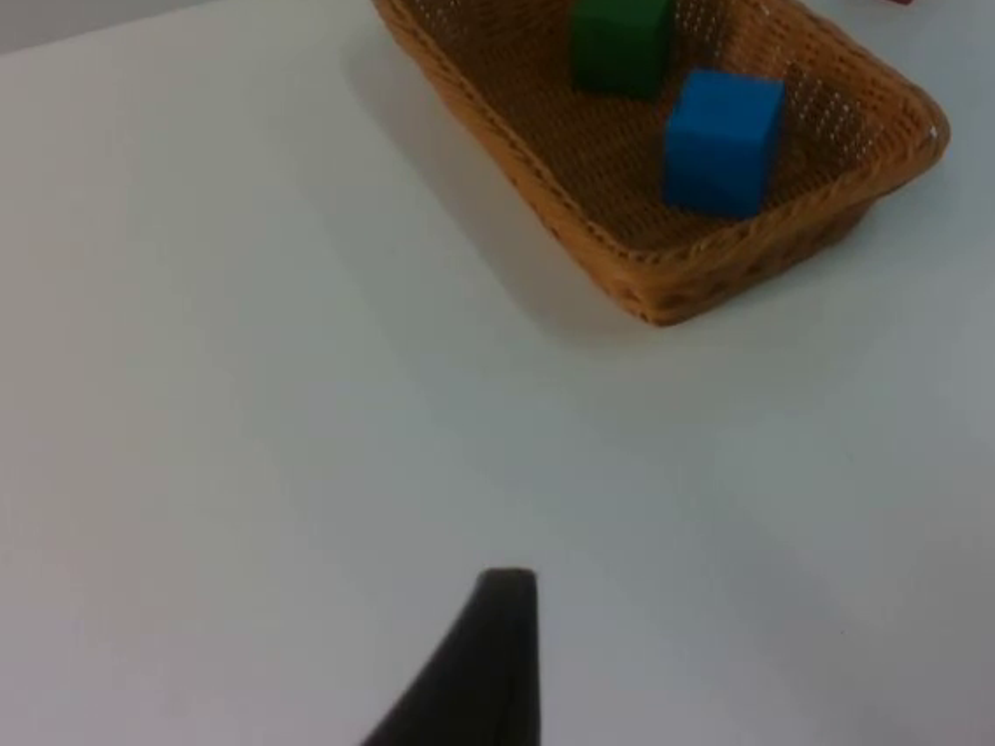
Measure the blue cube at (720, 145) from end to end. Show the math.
Physical size ≈ 7.0 cm
Opposite edges: (710, 212), (731, 74)
Size in pixels = √((731 - 710)² + (212 - 74)²) = 140 px
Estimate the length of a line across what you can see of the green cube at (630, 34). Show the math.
Physical size ≈ 5.7 cm
Opposite edges: (572, 29), (671, 39)
Size in pixels = √((671 - 572)² + (39 - 29)²) = 100 px
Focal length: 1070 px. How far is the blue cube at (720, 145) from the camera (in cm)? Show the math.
Depth = focal length × physical size / size in pixels = 1070 × 7.0 / 140 = 53.5 cm
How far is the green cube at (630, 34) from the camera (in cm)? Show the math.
Depth = focal length × physical size / size in pixels = 1070 × 5.7 / 100 = 61.0 cm
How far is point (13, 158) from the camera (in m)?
0.610
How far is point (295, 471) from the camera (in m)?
0.470
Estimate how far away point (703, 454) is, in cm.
47.3
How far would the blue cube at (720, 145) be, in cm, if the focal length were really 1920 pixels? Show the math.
Depth = focal length × physical size / size in pixels = 1920 × 7.0 / 140 = 96.0 cm
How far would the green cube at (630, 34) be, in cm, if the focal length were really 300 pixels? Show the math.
Depth = focal length × physical size / size in pixels = 300 × 5.7 / 100 = 17.1 cm
